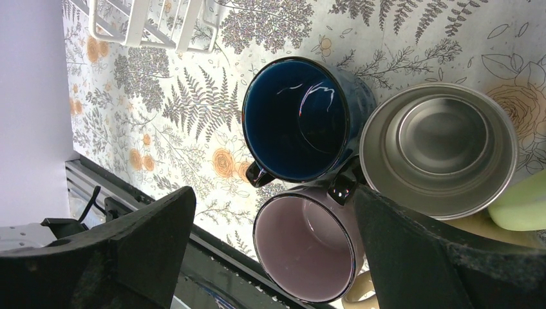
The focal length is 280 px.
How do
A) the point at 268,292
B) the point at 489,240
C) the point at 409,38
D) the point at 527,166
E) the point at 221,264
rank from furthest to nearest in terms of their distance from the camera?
the point at 221,264 > the point at 268,292 > the point at 409,38 > the point at 527,166 > the point at 489,240

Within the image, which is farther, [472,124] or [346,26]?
[346,26]

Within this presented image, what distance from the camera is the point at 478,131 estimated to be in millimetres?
206

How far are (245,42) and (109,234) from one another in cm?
27.7

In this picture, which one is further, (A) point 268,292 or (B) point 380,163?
(A) point 268,292

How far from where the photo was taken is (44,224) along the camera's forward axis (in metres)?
0.404

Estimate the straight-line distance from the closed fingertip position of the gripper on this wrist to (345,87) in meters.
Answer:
0.084

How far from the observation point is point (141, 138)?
0.465m

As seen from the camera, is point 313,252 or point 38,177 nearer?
point 313,252

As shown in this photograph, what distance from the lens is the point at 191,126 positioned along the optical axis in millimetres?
388

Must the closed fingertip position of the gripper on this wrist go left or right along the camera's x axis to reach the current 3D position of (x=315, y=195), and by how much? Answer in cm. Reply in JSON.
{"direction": "right", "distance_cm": 3.0}

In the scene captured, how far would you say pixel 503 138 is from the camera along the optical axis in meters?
0.146

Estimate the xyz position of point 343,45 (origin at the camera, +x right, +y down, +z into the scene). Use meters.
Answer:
(0.062, -0.102, 0.252)

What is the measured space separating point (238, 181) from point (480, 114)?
0.258 metres

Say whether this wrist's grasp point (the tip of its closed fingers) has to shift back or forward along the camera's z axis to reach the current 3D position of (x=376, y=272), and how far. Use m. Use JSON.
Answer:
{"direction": "back", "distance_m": 0.032}

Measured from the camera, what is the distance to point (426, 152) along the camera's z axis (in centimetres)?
22.9

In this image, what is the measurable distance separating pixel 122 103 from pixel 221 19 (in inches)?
10.38

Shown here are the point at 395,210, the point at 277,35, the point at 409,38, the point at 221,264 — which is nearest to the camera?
the point at 395,210

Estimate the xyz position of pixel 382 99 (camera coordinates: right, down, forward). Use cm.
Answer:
(9.3, -5.1, 24.2)

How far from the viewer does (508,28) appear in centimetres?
18.8

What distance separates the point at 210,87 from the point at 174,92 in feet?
0.241

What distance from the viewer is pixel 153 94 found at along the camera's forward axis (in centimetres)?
42.5

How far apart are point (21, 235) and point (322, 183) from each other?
0.401 meters

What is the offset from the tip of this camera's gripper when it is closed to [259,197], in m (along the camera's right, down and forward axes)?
(-0.019, 0.031, 0.192)

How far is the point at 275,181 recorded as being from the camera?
0.322 m

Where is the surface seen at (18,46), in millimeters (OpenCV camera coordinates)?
(-506, -220, 544)

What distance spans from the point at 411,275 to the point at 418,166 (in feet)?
0.545
